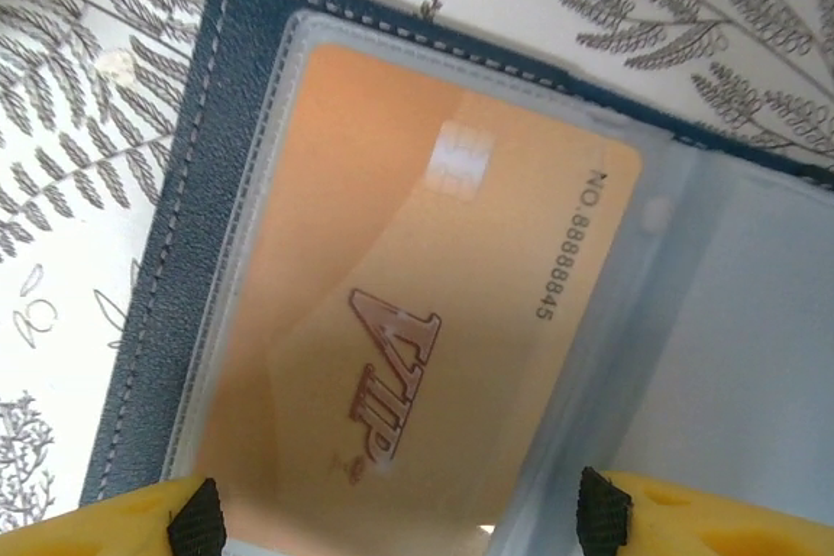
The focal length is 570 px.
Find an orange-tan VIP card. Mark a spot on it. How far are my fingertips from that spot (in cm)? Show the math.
Where the fingertips would meet: pixel (400, 500), depth ~ 9.3 cm
Orange-tan VIP card: pixel (439, 223), depth ~ 9.0 cm
Forward = object depth - fingertip depth = 9.0 - 9.3 = -0.3 cm
Right of the fingertips ~ 0.6 cm
Down from the fingertips ~ -4.5 cm
Total distance = sqrt(forward**2 + right**2 + down**2) = sqrt((-0.3)**2 + 0.6**2 + (-4.5)**2) = 4.5 cm
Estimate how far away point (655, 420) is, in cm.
10.0
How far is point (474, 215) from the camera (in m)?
0.09
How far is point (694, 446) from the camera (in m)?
0.10
